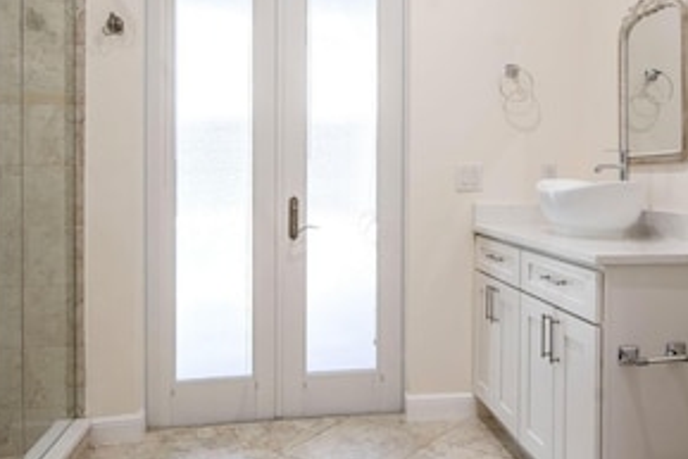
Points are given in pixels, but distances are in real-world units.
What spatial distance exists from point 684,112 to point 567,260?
29.2 inches

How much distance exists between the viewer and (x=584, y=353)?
69.7 inches

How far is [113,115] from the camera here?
260 cm

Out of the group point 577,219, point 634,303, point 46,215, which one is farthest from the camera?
point 46,215

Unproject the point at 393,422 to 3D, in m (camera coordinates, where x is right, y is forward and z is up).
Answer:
(0.25, 2.81, -0.85)

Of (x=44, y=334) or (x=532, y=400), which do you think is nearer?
(x=532, y=400)

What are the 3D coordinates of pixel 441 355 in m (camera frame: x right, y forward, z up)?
(0.47, 2.82, -0.57)

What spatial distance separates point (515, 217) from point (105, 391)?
191cm

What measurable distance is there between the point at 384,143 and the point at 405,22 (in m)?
0.58

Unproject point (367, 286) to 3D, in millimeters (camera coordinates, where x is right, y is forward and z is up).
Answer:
(131, 2882, -253)

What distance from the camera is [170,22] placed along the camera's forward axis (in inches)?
105

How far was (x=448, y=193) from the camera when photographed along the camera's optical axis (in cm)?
275

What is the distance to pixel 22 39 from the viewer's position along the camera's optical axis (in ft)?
7.75

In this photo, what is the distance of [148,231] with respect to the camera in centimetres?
277

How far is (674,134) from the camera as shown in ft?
6.79

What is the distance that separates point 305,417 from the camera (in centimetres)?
288

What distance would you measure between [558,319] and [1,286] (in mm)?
1945

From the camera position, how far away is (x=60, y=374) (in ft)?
8.67

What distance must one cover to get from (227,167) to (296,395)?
3.55ft

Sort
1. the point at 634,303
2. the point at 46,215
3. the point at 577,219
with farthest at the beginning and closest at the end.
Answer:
the point at 46,215
the point at 577,219
the point at 634,303

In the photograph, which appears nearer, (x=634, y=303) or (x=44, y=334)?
(x=634, y=303)

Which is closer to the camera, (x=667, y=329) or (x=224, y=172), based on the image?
(x=667, y=329)

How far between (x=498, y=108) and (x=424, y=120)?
1.17 ft
